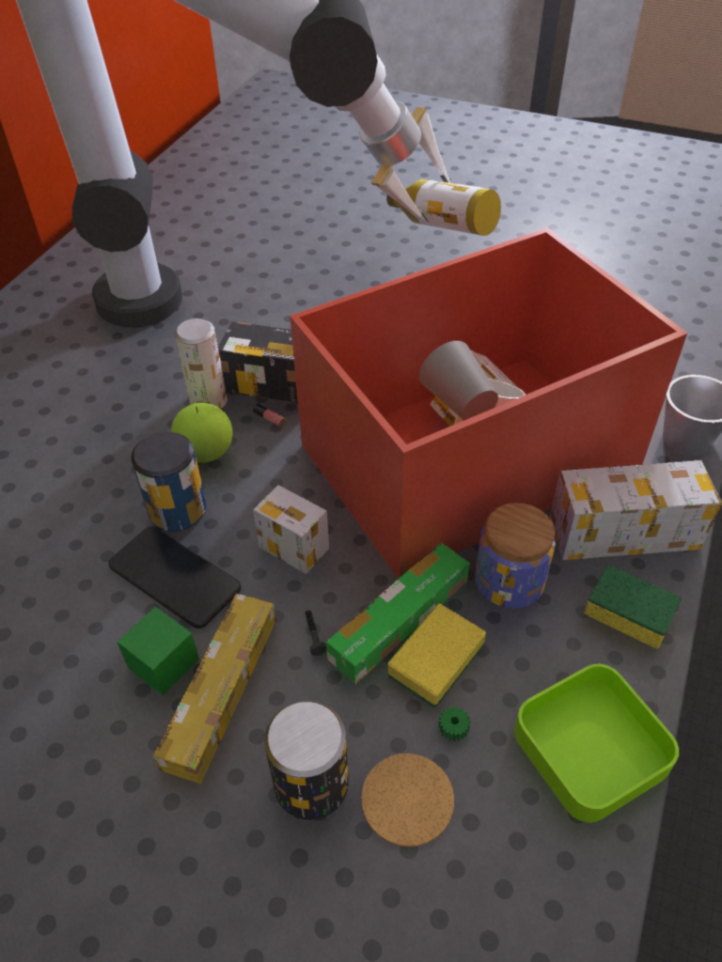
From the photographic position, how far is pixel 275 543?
1.01m

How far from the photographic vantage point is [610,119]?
144.96 inches

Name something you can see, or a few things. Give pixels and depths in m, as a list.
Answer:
- tray (595,742): 0.869 m
- cup (695,404): 1.159 m

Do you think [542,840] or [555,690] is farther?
[555,690]

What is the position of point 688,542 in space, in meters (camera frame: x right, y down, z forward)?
(0.396, 0.074, 1.022)

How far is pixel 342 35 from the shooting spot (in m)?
1.01

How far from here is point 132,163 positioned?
1217 millimetres

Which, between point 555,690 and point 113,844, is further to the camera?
point 555,690

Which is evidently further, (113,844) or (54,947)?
(113,844)

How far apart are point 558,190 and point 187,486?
1006mm

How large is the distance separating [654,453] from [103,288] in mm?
881

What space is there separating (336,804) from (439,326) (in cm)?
62.2

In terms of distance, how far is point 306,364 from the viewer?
3.336ft

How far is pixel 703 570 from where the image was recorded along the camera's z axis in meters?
1.01

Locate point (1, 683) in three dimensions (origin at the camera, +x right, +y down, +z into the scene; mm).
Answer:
(-394, 222, 926)

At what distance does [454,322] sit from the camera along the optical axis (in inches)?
44.98

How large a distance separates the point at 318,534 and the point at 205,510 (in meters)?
0.17

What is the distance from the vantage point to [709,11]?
10.756 feet
